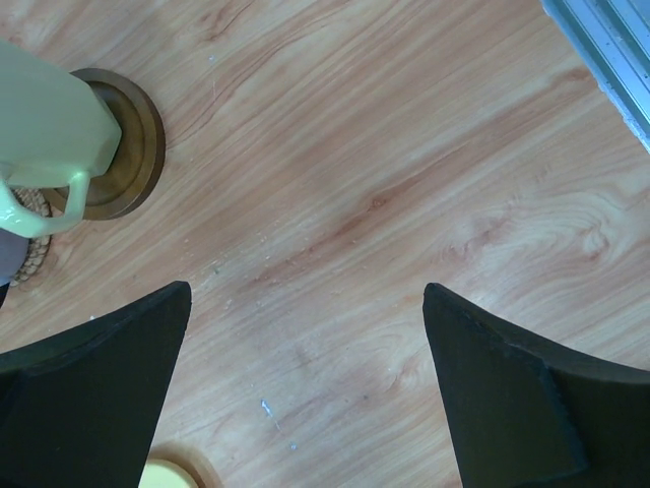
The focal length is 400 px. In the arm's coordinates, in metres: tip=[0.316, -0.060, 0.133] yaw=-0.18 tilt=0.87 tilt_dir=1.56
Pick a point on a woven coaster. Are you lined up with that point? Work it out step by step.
Woven coaster: at (30, 198)
Spot straight below the gripper: (346, 268)
Offset right in the image: about -0.247 m
Offset up in the image: about 0.049 m
Image right, in the arm's axes = (cos(yaw), sin(yaw)) = (cos(-0.18), sin(-0.18)) = (0.984, -0.179)
Image up, in the arm's axes = (-sin(yaw), cos(yaw)) = (0.179, 0.984)
Move = offset right * image right + offset up * image up = -0.247 * (0.984, -0.179) + 0.049 * (0.179, 0.984) = (-0.234, 0.092) m
Goal = tip + move = (0.316, -0.060) + (-0.234, 0.092) = (0.082, 0.032) m
Length of the move = sqrt((-0.234)^2 + 0.092^2) = 0.251 m
Lined up (within 0.02 m)? 0.251 >= 0.02, so no
